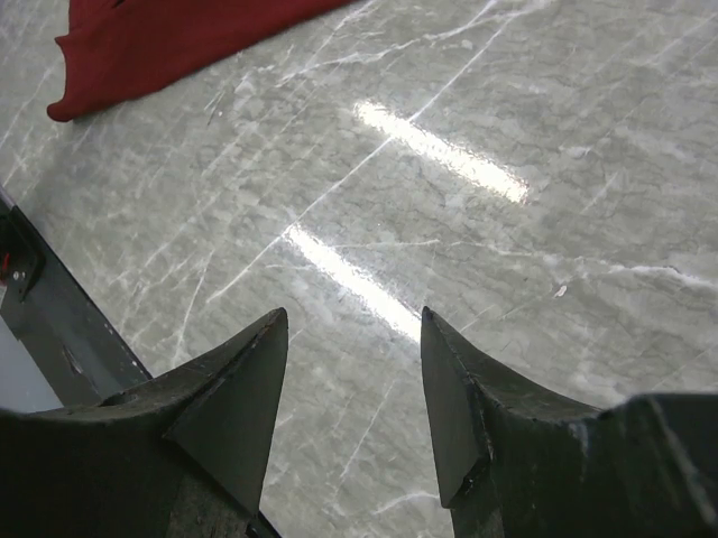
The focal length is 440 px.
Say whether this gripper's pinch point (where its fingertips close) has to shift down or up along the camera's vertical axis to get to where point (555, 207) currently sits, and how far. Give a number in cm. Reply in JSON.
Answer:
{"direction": "up", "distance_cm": 5.4}

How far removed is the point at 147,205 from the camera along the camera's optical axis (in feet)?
1.47

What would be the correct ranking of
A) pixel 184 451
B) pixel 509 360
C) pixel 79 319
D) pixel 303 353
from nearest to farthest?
pixel 184 451 < pixel 509 360 < pixel 303 353 < pixel 79 319

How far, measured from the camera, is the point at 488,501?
6.5 centimetres

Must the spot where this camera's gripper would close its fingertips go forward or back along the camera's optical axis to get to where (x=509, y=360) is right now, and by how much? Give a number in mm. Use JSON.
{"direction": "forward", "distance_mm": 122}

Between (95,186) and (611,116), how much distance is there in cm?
51.1

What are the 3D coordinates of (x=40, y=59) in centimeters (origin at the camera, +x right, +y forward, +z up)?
(-43.0, 57.3, 27.2)

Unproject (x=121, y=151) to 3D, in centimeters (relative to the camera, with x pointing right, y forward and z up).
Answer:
(-26.8, 47.6, 12.5)

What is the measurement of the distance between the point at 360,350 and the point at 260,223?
0.14 m

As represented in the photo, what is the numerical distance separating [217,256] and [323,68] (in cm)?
18.5

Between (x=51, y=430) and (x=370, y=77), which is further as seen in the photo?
(x=370, y=77)

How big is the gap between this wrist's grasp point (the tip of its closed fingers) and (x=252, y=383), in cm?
5.0

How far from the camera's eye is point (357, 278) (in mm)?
326

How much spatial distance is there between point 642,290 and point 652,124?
9.2 centimetres

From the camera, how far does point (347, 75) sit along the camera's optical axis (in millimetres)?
340

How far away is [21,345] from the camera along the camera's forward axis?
1.797 feet

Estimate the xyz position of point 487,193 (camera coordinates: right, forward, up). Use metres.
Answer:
(0.077, 0.283, 0.047)

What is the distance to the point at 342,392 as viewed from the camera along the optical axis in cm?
32.8

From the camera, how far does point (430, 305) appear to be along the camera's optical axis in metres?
0.30

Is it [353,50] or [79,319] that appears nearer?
[353,50]

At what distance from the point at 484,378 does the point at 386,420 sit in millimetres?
238

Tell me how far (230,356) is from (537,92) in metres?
0.26

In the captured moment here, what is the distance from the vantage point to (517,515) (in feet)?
0.20

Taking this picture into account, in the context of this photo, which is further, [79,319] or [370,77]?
[79,319]

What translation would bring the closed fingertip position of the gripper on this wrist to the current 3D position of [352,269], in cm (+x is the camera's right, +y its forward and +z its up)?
(-0.6, 17.9, 1.6)

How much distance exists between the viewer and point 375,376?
31.5 cm

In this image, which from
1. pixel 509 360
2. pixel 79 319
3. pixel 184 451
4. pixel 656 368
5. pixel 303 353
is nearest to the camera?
pixel 184 451
